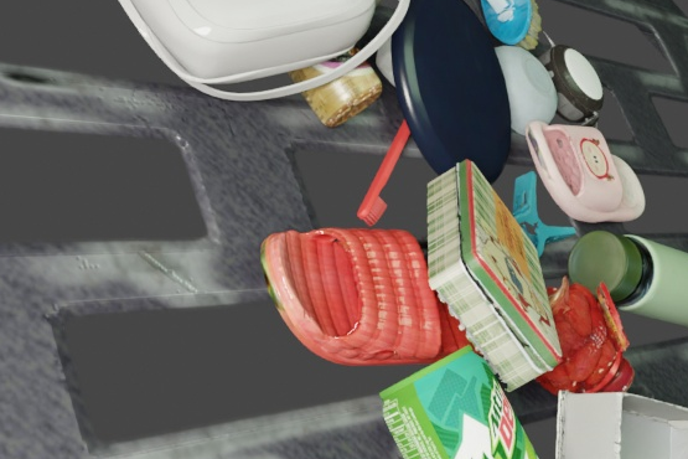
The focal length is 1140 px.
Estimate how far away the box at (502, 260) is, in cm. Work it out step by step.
Opposite edges: (427, 183), (556, 365)
Actual span ≈ 17.7 cm
Span in pixels = √((556 − 427)² + (365 − 183)²) = 223 px
Distance = focal length × actual span ÷ span in pixels = 1140 × 17.7 ÷ 223 = 90.5 cm
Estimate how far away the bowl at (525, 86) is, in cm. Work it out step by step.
Opposite edges: (503, 45), (522, 136)
Actual span ≈ 9.9 cm
Span in pixels = √((522 − 503)² + (136 − 45)²) = 93 px
Distance = focal length × actual span ÷ span in pixels = 1140 × 9.9 ÷ 93 = 121.4 cm
